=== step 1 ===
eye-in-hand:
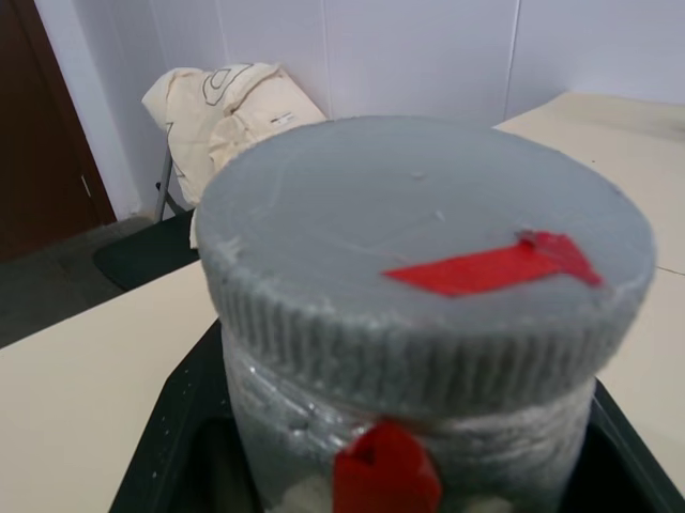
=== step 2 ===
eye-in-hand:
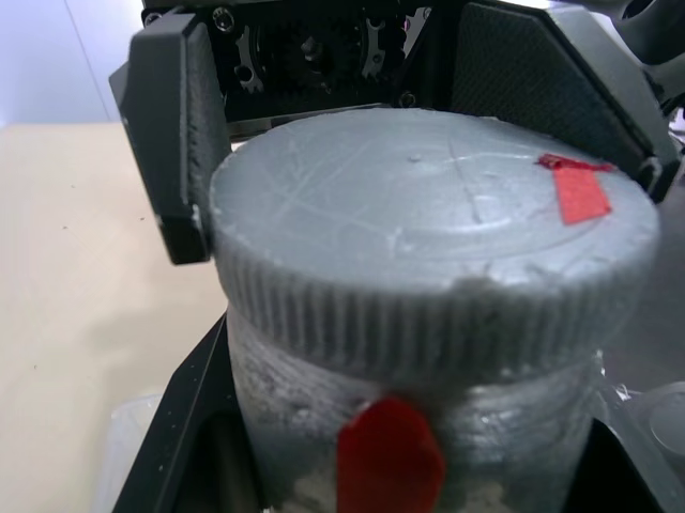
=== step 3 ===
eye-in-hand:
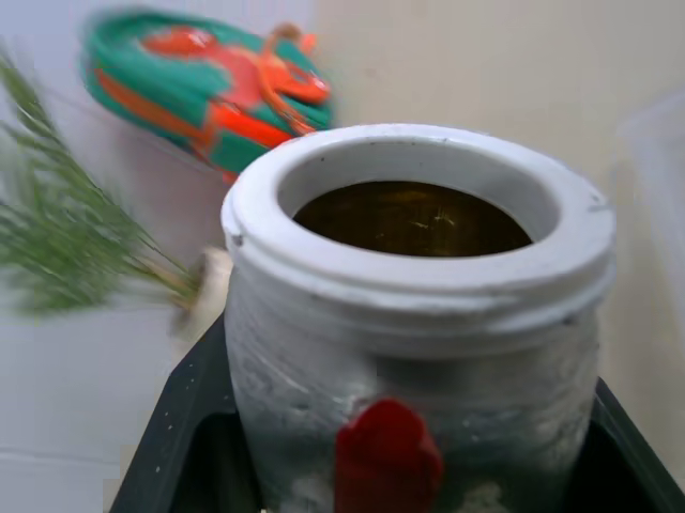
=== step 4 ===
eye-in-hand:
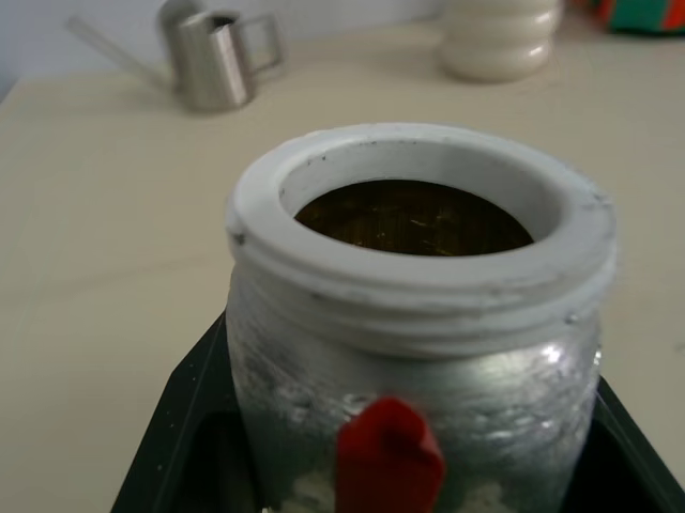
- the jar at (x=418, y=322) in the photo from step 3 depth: 5.8 centimetres.
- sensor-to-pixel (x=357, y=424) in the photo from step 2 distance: 5.5 centimetres.
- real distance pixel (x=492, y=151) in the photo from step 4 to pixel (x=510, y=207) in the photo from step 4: 0.9 centimetres.
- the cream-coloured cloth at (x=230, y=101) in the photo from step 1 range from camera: 77.5 centimetres.
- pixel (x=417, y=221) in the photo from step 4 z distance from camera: 7.8 centimetres.
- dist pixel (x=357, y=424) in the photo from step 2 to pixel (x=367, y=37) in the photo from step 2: 8.7 centimetres.
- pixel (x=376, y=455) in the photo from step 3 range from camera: 6.1 centimetres.
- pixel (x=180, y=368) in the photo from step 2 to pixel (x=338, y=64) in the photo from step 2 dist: 7.8 centimetres.
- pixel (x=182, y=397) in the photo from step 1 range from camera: 6.3 centimetres.
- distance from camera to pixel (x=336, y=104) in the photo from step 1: 78.6 centimetres.
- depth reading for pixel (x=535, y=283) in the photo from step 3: 6.1 centimetres.
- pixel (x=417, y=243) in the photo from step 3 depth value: 7.9 centimetres.
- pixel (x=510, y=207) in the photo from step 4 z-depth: 6.8 centimetres.
